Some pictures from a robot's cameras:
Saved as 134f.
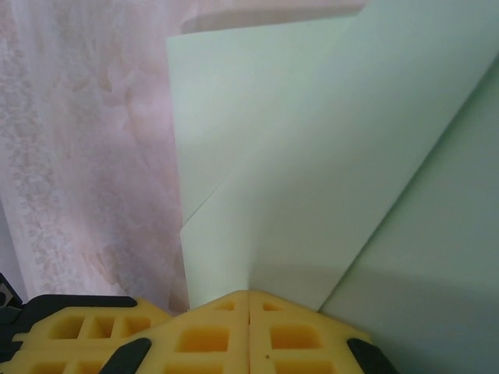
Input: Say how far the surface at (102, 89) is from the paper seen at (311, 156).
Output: about 0.111 m
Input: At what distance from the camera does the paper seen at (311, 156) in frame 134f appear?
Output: about 0.068 m
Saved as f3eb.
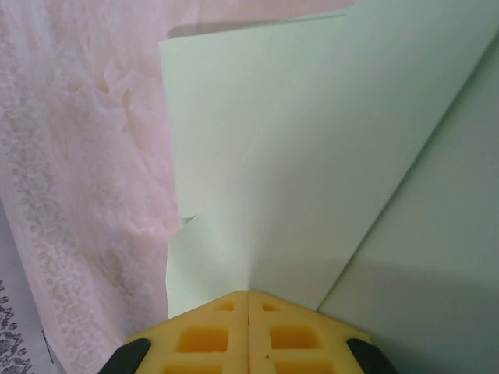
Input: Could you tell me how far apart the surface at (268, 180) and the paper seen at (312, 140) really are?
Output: about 0.016 m
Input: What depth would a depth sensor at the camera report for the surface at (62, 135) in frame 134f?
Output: about 0.193 m
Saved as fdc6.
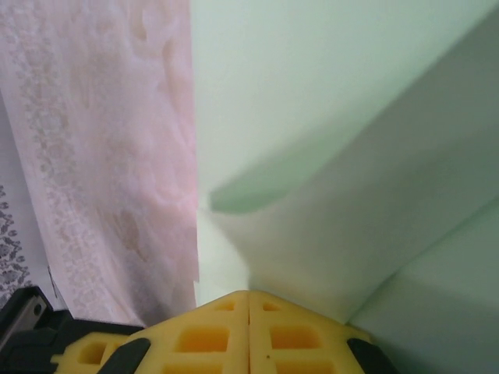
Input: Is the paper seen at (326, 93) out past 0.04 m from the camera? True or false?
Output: true
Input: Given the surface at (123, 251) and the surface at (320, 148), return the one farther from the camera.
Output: the surface at (123, 251)
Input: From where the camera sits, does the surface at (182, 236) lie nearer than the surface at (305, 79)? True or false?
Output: false
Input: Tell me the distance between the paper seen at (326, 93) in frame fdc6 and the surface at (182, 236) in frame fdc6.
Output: about 0.082 m
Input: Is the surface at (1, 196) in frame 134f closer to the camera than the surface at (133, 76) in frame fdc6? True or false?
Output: false
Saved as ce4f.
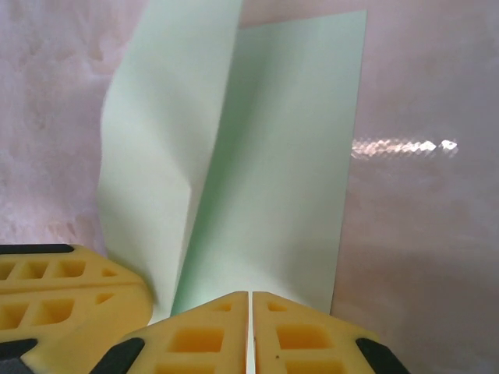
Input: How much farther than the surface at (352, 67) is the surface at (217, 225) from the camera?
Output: about 0.038 m
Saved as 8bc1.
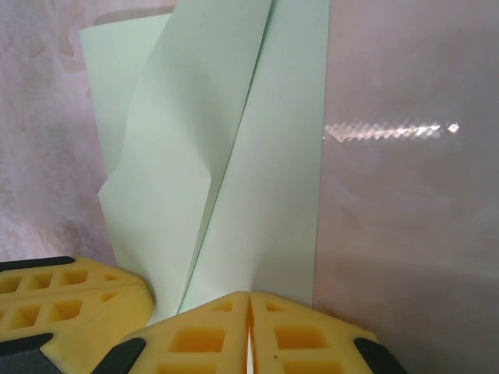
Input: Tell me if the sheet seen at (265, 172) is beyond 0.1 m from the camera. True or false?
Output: false
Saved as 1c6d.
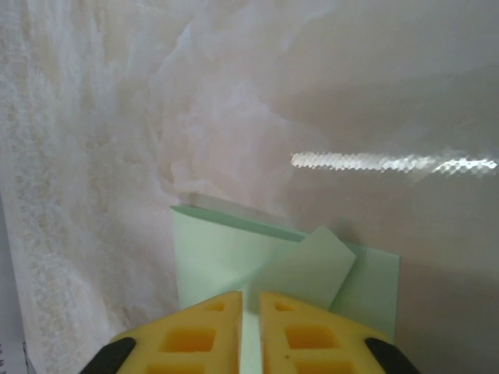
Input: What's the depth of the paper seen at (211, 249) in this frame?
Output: about 0.115 m
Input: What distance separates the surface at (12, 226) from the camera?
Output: about 0.461 m
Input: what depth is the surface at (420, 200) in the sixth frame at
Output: about 0.068 m
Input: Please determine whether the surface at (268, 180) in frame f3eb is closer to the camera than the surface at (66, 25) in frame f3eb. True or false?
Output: true
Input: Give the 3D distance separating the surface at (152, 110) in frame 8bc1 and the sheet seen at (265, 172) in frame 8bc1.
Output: about 0.045 m
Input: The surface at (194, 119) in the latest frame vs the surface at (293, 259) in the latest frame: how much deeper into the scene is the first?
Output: about 0.031 m
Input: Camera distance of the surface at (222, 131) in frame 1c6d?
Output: about 0.109 m
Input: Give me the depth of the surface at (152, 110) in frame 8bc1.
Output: about 0.098 m
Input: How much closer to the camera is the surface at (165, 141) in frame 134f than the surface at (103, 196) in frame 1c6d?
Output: 0.085 m
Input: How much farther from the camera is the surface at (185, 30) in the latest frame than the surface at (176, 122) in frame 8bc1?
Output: 0.022 m
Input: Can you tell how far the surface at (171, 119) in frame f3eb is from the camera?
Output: about 0.097 m
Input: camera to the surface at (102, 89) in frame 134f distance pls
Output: about 0.135 m
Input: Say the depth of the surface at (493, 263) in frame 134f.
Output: about 0.048 m
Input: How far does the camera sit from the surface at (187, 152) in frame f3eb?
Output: about 0.095 m
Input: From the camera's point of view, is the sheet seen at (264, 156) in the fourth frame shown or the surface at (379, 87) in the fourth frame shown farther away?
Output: the sheet seen at (264, 156) in the fourth frame shown
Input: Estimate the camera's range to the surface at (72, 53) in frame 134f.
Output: about 0.152 m
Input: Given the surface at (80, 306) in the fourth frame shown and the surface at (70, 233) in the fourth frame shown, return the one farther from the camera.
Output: the surface at (70, 233) in the fourth frame shown
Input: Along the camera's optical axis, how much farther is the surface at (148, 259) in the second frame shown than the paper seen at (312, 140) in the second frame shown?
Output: about 0.076 m
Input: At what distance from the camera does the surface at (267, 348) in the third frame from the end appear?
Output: about 0.060 m
